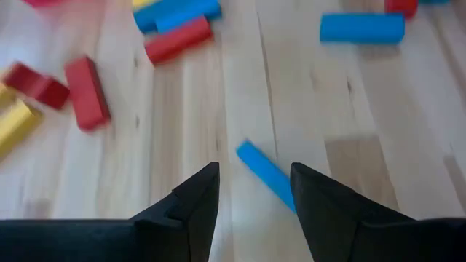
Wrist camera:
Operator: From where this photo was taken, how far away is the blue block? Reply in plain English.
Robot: Looking through the camera, the blue block is about 184 millimeters away.
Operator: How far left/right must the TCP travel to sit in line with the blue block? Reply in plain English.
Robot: The arm's lateral step to align the jaws with the blue block is 14 millimeters to the right.
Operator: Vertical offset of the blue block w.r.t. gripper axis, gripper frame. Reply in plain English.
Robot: Relative to where the jaws point in the wrist view, the blue block is 39 millimeters down.
